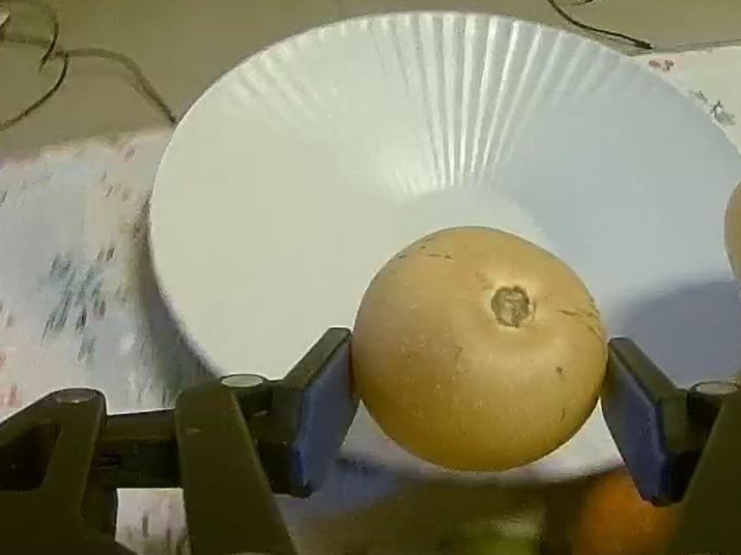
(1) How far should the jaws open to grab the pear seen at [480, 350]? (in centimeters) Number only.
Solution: 5
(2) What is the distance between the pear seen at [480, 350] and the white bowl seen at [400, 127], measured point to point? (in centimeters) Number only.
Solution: 18
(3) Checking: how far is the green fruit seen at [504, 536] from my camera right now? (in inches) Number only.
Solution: 8
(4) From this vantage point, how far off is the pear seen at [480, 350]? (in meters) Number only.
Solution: 0.13
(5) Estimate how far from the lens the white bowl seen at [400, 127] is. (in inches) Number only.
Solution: 12
